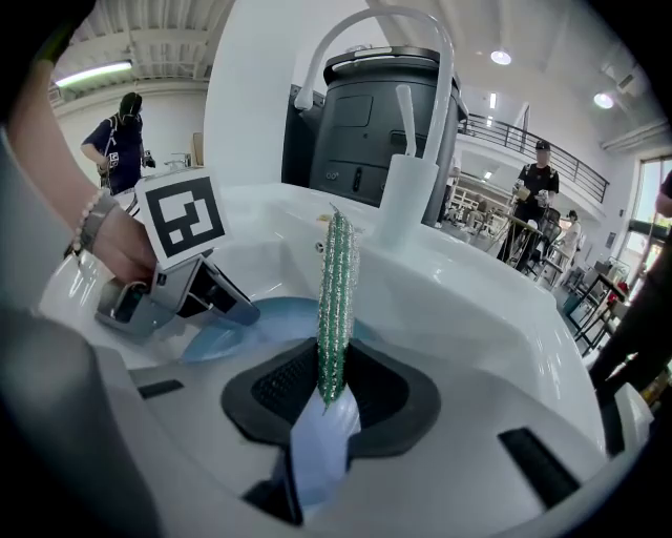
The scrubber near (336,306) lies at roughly 9.9 cm from the camera.
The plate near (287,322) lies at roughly 22.4 cm from the camera.
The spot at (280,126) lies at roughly 41.8 cm from the camera.
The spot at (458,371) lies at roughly 13.5 cm from the camera.
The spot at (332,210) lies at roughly 32.5 cm from the camera.
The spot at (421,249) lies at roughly 21.3 cm from the camera.
